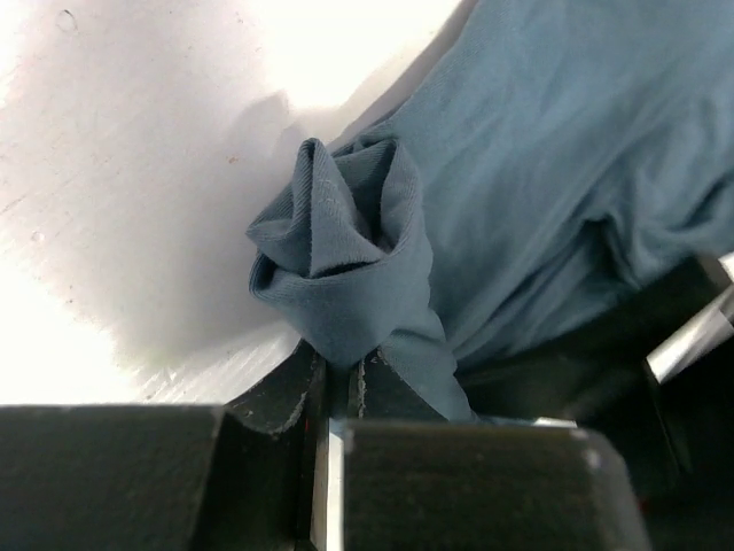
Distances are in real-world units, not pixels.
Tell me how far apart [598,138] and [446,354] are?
10.2 centimetres

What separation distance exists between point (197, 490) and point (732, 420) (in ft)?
0.542

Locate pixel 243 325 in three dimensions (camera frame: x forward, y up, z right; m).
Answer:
(0.144, -0.015, -0.039)

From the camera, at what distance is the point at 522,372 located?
0.596 ft

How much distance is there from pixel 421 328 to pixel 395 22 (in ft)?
0.322

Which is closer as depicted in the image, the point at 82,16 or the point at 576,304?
the point at 82,16

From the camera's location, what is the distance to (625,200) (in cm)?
18.2

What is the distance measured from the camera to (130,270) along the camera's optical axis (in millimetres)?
119

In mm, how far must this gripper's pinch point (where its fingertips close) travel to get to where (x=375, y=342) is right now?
26

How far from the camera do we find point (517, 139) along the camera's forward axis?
0.158m

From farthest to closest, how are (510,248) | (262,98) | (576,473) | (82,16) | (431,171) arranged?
(510,248) → (431,171) → (262,98) → (82,16) → (576,473)

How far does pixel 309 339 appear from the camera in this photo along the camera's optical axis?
120mm

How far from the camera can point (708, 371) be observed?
14.7 cm

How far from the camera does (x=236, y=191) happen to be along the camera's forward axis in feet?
0.412

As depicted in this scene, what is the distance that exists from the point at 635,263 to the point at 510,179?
72 mm

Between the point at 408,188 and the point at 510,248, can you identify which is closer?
the point at 408,188

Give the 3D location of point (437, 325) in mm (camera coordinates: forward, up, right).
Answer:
(170, -18, 27)

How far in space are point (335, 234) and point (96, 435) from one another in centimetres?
8.8

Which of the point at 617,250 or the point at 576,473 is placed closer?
the point at 576,473

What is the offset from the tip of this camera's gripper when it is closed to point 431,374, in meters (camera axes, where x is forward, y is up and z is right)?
(0.021, -0.019, 0.031)

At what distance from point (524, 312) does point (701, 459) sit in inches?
3.04

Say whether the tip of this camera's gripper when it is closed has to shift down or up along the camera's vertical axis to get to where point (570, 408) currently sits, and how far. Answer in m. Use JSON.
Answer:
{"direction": "down", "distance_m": 0.037}

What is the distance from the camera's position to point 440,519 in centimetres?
2.9

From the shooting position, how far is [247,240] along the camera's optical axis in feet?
0.437

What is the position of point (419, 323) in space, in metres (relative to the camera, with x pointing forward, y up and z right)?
(0.158, -0.016, 0.019)

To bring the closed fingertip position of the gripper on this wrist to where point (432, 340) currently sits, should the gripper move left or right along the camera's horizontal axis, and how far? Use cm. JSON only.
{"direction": "right", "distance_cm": 3.1}

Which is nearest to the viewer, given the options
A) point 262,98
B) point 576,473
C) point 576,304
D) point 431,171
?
point 576,473
